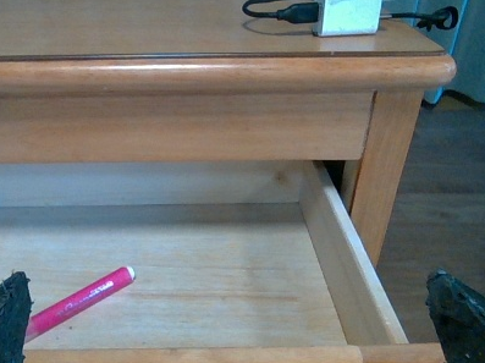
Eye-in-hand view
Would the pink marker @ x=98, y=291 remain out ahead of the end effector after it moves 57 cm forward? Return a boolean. false
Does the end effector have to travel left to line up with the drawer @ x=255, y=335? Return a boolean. false
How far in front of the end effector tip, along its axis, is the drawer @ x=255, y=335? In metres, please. 0.193 m
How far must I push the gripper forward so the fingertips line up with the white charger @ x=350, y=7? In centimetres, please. 32.1 cm
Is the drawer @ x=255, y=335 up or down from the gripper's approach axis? down
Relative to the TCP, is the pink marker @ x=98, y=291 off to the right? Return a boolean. false
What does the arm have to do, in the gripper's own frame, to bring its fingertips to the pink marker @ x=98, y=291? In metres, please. 0.080 m left, 0.224 m down, 0.234 m forward
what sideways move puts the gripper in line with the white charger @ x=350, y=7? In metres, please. 0.123 m right
